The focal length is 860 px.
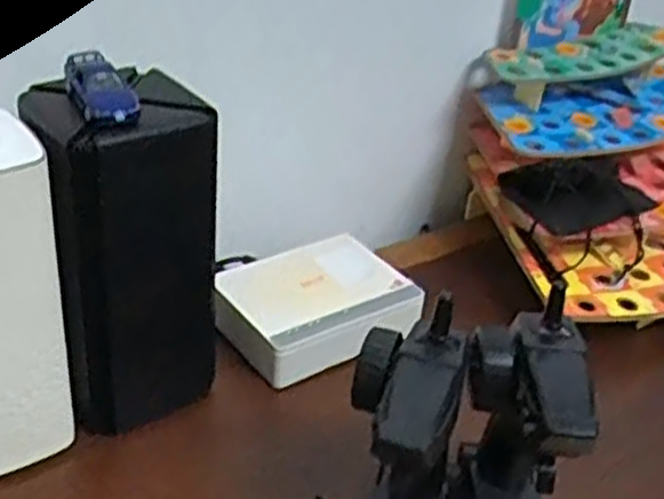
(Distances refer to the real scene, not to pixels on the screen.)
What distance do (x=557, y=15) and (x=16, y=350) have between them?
0.634m

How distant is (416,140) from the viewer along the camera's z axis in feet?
2.882

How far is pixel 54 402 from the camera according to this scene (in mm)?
535

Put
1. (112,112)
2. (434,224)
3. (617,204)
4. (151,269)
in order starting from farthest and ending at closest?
(434,224) → (617,204) → (151,269) → (112,112)

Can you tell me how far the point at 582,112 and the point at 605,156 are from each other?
3.86 inches

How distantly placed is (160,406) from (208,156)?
0.177 metres

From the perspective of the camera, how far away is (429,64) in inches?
33.82

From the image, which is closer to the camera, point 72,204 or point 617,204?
point 72,204

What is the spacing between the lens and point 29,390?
1.699 feet

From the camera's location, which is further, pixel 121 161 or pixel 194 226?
pixel 194 226

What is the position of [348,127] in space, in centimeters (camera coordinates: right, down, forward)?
(1.7, -12.8, 91.1)

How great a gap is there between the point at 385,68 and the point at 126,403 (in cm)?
46.5

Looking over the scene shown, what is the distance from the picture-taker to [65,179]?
18.54 inches

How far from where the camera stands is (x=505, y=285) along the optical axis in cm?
73.1

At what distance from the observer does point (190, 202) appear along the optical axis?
0.530 metres

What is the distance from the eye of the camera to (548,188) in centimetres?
73.9

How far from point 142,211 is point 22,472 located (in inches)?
7.52

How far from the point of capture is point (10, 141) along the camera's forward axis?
1.539ft

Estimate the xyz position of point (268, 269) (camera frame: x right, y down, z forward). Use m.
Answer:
(-0.051, 0.016, 0.687)

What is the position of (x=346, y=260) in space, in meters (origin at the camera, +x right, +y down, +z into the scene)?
(0.012, 0.009, 0.712)

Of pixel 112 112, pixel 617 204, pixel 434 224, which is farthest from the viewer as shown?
pixel 434 224

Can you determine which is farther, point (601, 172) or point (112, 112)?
point (601, 172)

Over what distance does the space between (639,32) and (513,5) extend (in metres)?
0.204
